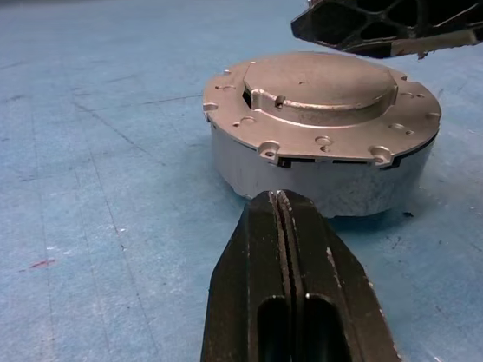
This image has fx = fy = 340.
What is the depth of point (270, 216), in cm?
8.0
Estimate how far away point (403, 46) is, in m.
0.114
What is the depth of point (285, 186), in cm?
12.0
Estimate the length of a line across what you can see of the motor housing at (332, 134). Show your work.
Physical size ≈ 8.7 cm
Endpoints: (203, 104), (427, 157)
Size in pixels = √((427 − 203)² + (157 − 104)²) = 230 px
